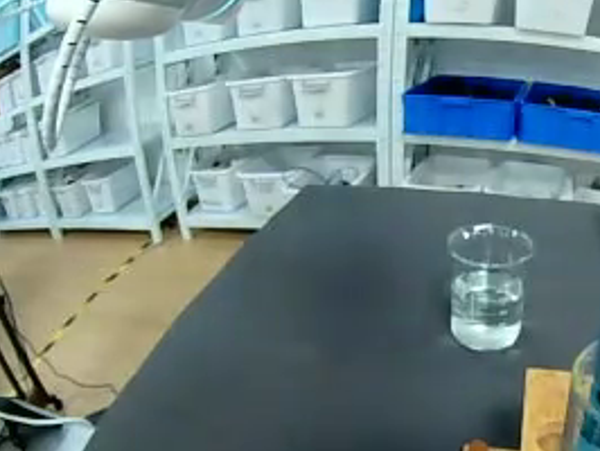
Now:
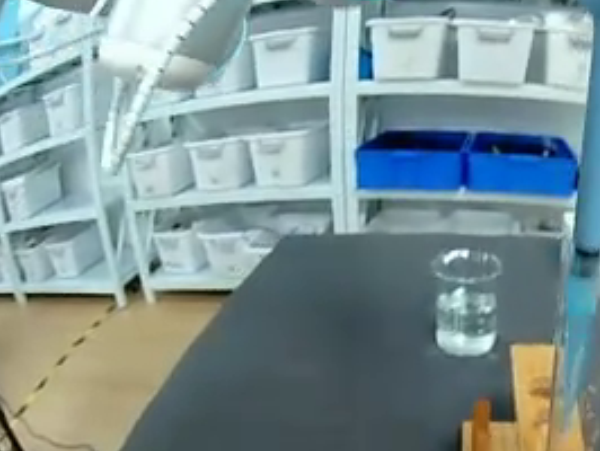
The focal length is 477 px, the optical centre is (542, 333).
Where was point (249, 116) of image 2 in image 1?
[294, 55]
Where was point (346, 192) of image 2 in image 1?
[391, 136]
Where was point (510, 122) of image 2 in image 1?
[569, 74]
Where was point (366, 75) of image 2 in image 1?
[417, 17]
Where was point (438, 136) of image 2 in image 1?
[492, 83]
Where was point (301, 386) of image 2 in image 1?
[288, 374]
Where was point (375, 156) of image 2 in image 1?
[423, 101]
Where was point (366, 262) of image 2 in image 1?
[385, 226]
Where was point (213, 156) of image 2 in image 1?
[254, 95]
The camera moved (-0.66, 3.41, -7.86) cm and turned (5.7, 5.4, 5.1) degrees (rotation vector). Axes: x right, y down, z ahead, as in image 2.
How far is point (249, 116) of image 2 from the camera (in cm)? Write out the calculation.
Same point in image 1: (294, 55)
Lens distortion: too large to triangulate
Estimated depth: about 187.2 cm
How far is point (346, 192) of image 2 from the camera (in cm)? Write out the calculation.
Same point in image 1: (391, 136)
Lens distortion: too large to triangulate
Estimated depth: about 173.6 cm
